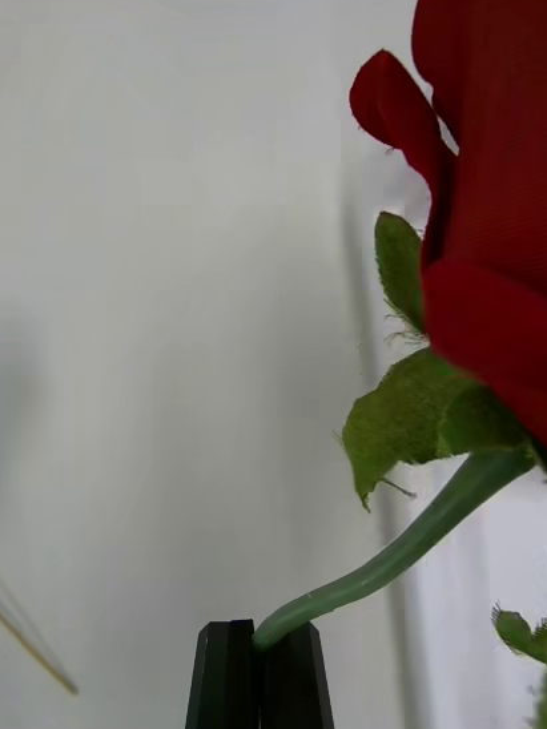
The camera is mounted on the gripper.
Pixel [172, 156] is how far from the camera? Report lengths in centimetres. Digits only.
27
What's the z-distance of pixel [164, 91] from the camera? Report lengths in centimetres. Digits only.
27
Measure pixel [177, 385] to pixel [230, 512], straight line. Report lengths in centimetres. Digits only.
7
